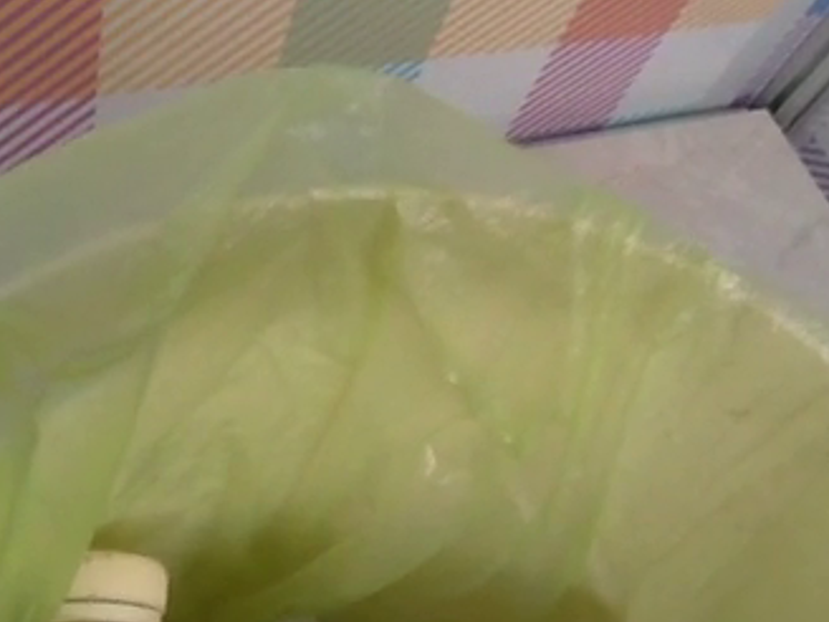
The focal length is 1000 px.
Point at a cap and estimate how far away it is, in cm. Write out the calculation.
Pixel: (120, 587)
Opposite edges: (72, 585), (165, 592)
Size in pixels = sqrt((165 - 72)**2 + (592 - 585)**2) = 93 px
Physical size ~ 2.4 cm
Depth = focal length * physical size / size in pixels = 1000 * 2.4 / 93 = 25.8 cm
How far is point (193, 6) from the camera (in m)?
0.433
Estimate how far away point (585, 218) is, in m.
0.215
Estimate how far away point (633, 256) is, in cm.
22.0
